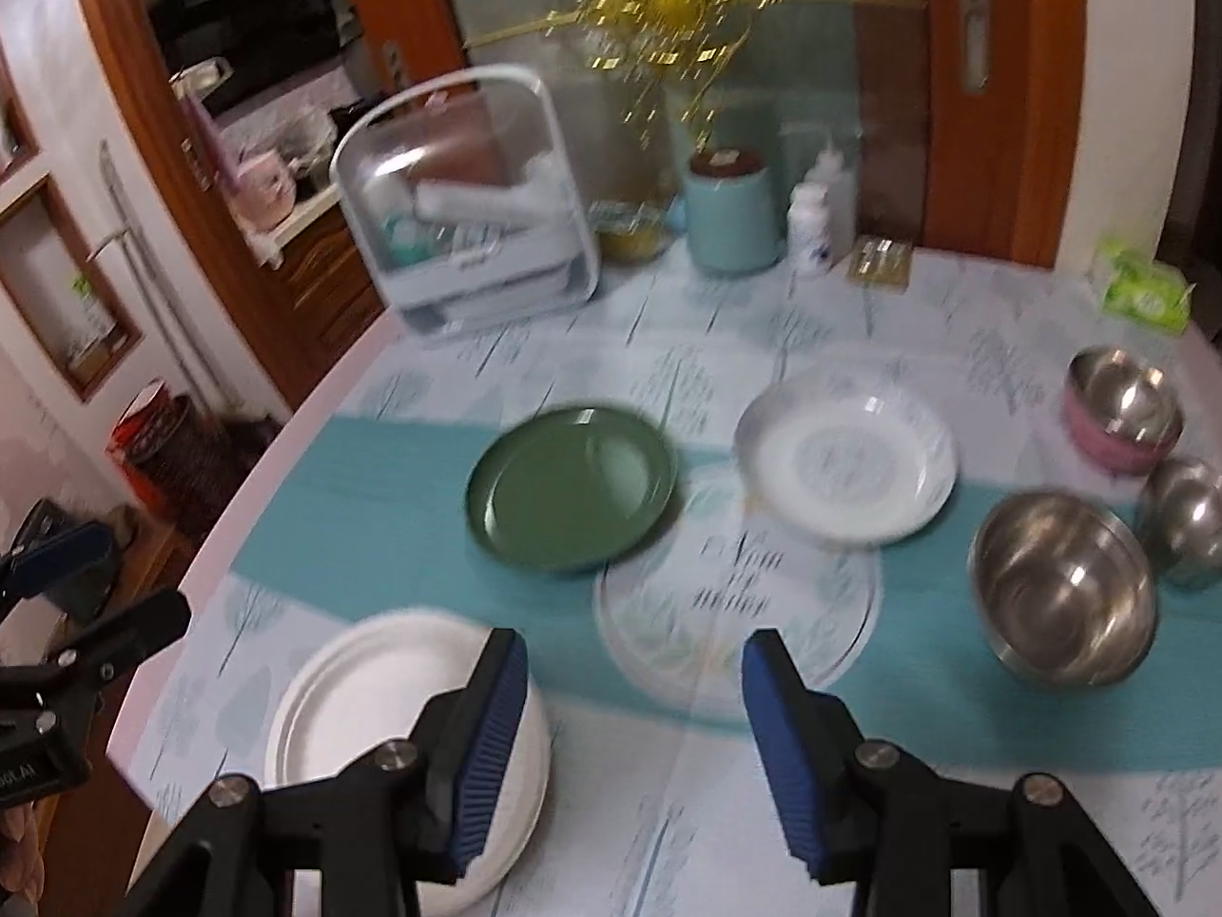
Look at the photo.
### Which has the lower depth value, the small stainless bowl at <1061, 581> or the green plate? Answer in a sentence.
The small stainless bowl is closest.

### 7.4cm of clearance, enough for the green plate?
no

